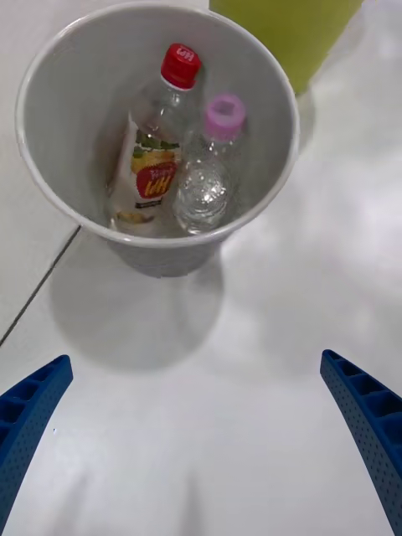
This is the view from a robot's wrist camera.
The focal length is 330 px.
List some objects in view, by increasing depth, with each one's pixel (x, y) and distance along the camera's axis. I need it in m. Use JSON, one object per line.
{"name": "plastic bottle pink cap", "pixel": [225, 115], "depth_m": 0.257}
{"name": "plastic bottle red cap", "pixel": [180, 66], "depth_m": 0.282}
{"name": "white bucket", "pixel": [74, 97], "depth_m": 0.291}
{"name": "yellow-green bucket", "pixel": [301, 34], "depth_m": 0.369}

